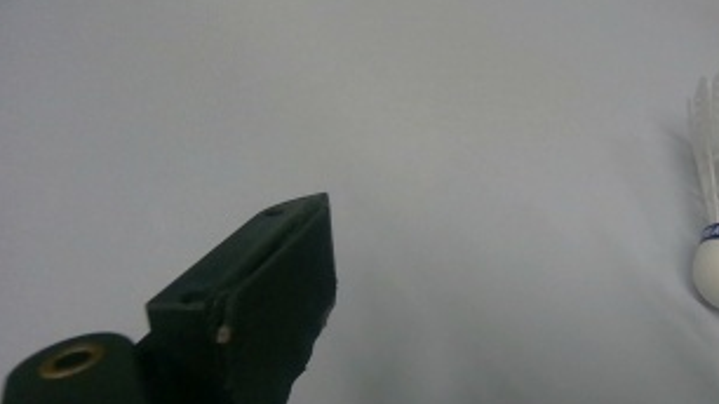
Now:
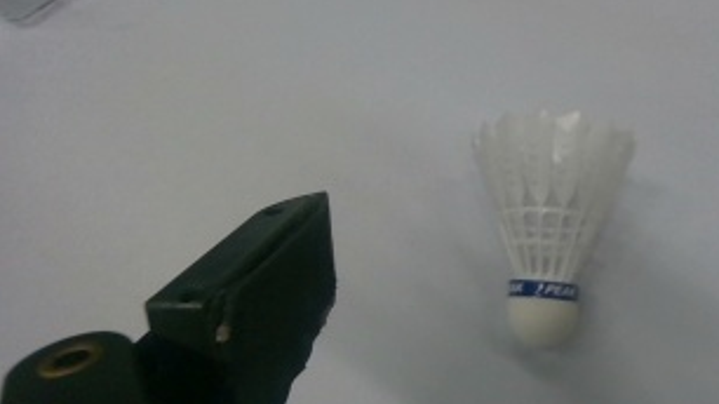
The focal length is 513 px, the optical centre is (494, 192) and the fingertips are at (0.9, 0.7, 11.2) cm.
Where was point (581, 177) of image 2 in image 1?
out of view
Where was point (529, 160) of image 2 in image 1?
out of view
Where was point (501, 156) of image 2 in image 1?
[716, 103]
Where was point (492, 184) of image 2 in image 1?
[703, 131]
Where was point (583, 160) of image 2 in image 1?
out of view
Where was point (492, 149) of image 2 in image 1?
[707, 98]
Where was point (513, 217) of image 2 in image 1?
out of view
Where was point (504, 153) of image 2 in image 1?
[718, 101]
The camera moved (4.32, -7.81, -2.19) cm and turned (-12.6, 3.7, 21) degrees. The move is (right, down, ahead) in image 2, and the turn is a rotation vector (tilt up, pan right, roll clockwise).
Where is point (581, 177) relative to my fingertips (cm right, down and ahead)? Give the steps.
Match in image 1: out of view, so can't triangulate
Depth ≈ 17.2 cm
Right of the camera = (x − centre x) × depth / focal length = (581 − 494) × 17.2 / 513 = 2.9 cm
Down from the camera = (y − centre y) × depth / focal length = (177 − 192) × 17.2 / 513 = -0.5 cm
From the fingertips = (right, down, depth) − fingertips = (2.9, -0.5, 17.2) − (0.9, 0.7, 11.2) = (2.0, -1.2, 6.0) cm
Would closing now pinch that exact spot? no
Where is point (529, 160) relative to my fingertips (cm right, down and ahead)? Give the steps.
Match in image 1: out of view, so can't triangulate
Depth ≈ 17.3 cm
Right of the camera = (x − centre x) × depth / focal length = (529 − 494) × 17.3 / 513 = 1.2 cm
Down from the camera = (y − centre y) × depth / focal length = (160 − 192) × 17.3 / 513 = -1.1 cm
From the fingertips = (right, down, depth) − fingertips = (1.2, -1.1, 17.3) − (0.9, 0.7, 11.2) = (0.3, -1.8, 6.1) cm
Would closing now pinch that exact spot? no
